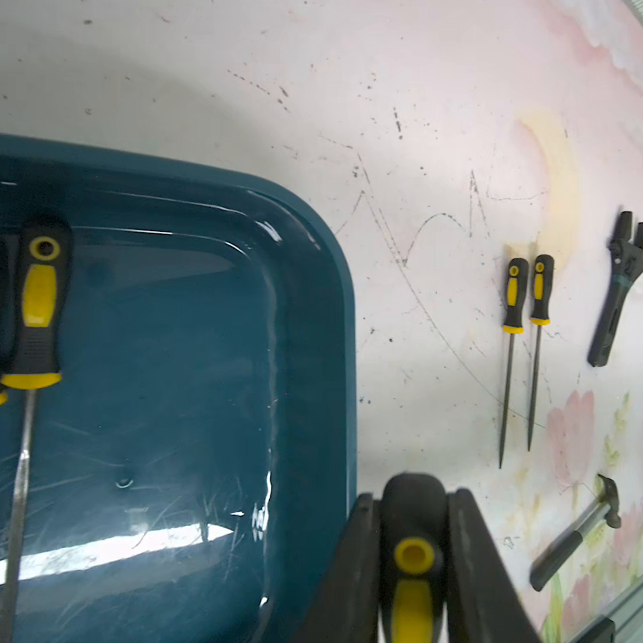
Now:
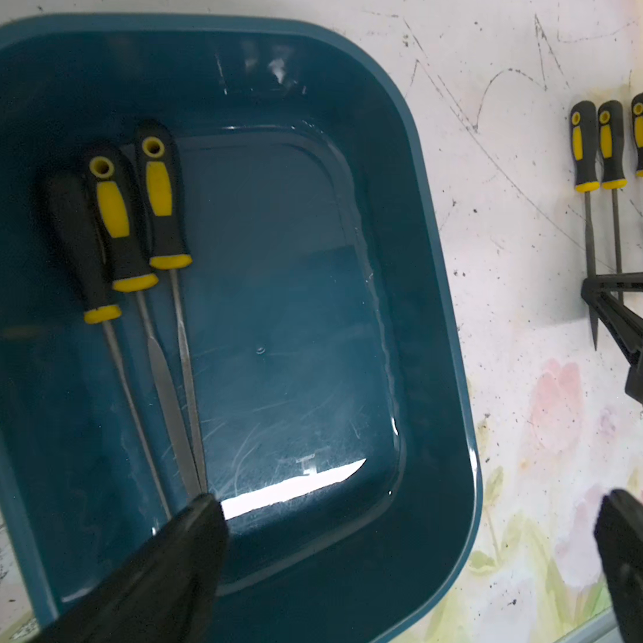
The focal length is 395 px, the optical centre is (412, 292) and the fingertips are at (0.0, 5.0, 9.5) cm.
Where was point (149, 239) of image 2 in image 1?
[7, 347]
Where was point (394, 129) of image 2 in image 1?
[328, 276]
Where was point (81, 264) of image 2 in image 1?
out of view
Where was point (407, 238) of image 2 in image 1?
[322, 378]
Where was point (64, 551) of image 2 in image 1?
out of view
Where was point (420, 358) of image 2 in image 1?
[309, 500]
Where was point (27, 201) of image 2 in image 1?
out of view
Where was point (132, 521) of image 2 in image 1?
out of view
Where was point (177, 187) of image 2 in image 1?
[63, 293]
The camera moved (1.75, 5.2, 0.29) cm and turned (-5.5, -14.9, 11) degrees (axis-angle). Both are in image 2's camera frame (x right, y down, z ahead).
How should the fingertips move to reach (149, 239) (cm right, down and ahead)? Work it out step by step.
In image 1: (7, 347)
Lens distortion: small
Corrected for the turn = (7, 347) rotated by (5.5, 14.9, -11) degrees = (190, 355)
Parallax in y = 355 - 239 = 116 px
Pixels from centre = 355 - 292 = 63 px
Depth = (focal length * move down - pixels from centre * move ahead) / parallax = (395 * 5.2 - 63 * 0.29) / 116 = (2054 - 18.27) / 116 = 2035.73 / 116 = 17.5 cm
Right of the camera: about -11.7 cm
Down from the camera: about -2.2 cm
From the fingertips = (right, down, depth) - fingertips = (-11.7, -2.2, 17.5) - (0.0, 5.0, 9.5) = (-11.7, -7.2, 8.0) cm
If I closed now, would that point be between the fingertips? no
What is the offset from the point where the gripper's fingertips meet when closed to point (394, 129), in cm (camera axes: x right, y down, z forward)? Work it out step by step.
In image 1: (328, 276)
Lens distortion: small, but non-square pixels can throw off triangulation
Depth: about 18.0 cm
Right of the camera: about -0.8 cm
Down from the camera: about -6.9 cm
From the fingertips = (right, down, depth) - fingertips = (-0.8, -6.9, 18.0) - (0.0, 5.0, 9.5) = (-0.8, -11.9, 8.5) cm
If I closed now, would that point be between the fingertips? no
